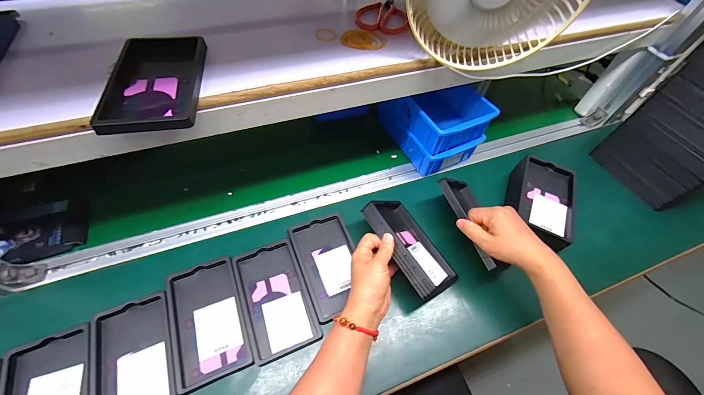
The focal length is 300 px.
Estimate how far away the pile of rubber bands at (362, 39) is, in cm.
42.6
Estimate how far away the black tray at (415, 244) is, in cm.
46.4
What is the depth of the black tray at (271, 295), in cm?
44.2
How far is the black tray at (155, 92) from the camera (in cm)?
34.5
